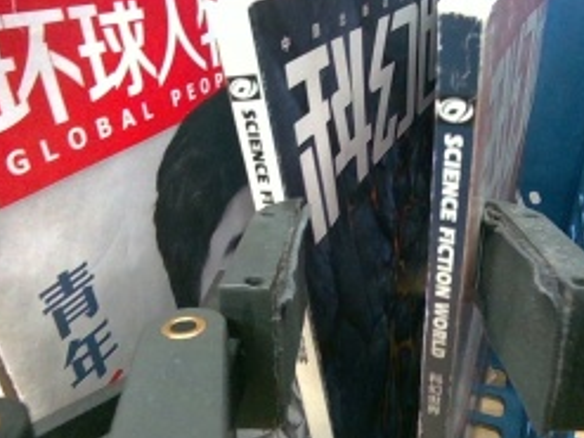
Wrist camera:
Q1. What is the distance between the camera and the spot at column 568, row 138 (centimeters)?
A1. It's about 24.8 cm away.

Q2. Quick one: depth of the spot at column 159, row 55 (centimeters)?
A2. Roughly 17.7 cm from the viewpoint.

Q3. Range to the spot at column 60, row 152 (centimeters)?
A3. 14.5 cm.

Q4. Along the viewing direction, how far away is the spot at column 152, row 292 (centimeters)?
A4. About 18.3 cm.

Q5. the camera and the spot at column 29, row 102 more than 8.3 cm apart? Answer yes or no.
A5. yes

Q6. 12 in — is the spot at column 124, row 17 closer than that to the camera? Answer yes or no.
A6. yes

